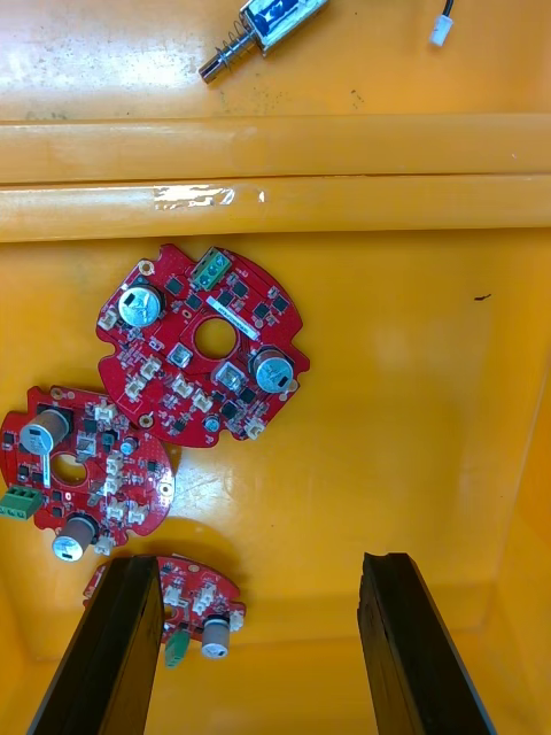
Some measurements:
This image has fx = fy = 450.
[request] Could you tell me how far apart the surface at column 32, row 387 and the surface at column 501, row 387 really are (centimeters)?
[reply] Best guess: 23.4 centimeters.
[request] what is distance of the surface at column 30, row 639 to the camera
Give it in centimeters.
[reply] 28.3 centimeters, roughly.
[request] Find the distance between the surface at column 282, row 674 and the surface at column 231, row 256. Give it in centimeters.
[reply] It comes to 25.6 centimeters.
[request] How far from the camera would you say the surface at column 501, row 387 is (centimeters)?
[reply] Close to 23.1 centimeters.
